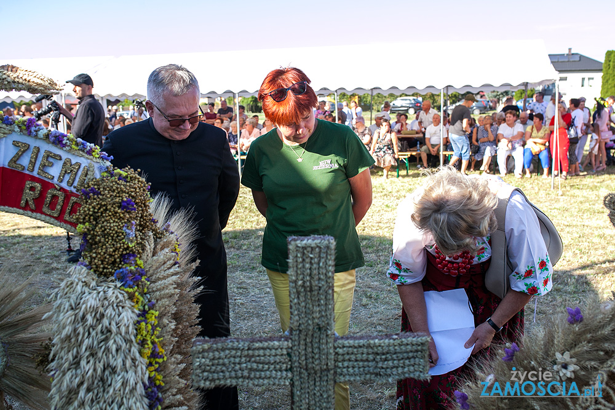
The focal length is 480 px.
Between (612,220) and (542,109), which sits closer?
(612,220)

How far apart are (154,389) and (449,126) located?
11801mm

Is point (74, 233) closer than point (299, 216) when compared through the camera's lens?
Yes

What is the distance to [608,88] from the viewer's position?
33.5 meters

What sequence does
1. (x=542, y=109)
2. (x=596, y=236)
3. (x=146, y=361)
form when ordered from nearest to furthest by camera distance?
1. (x=146, y=361)
2. (x=596, y=236)
3. (x=542, y=109)

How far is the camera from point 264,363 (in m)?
1.29

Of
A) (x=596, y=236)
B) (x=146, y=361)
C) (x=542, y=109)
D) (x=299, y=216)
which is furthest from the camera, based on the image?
(x=542, y=109)

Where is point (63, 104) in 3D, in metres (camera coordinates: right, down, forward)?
(-6.68, -2.75, 13.03)

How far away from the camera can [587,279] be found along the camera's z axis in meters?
4.82

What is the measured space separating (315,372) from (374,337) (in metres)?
0.19

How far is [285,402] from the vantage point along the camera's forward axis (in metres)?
3.08

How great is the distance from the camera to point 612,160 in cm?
1234

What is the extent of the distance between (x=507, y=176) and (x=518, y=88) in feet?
30.9

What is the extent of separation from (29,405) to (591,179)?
11.6 metres

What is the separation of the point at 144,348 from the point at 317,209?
4.15ft

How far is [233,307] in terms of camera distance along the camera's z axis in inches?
179

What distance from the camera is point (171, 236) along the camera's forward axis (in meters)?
1.50

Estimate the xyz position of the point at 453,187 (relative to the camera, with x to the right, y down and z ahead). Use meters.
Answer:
(0.59, -0.07, 1.92)

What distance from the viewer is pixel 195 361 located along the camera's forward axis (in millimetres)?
1254

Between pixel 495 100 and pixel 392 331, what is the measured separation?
3840 cm

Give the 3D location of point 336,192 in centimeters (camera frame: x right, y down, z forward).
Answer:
(14, -6, 241)

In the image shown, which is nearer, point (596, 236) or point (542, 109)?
point (596, 236)

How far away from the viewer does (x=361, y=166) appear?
2461 millimetres
